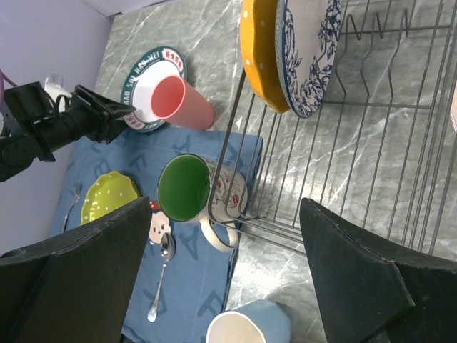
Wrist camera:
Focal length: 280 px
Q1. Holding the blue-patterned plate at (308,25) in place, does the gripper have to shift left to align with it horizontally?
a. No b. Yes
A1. a.

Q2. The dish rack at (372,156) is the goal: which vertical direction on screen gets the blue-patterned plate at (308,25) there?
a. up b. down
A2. b.

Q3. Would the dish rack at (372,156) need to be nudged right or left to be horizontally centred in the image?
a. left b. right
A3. a.

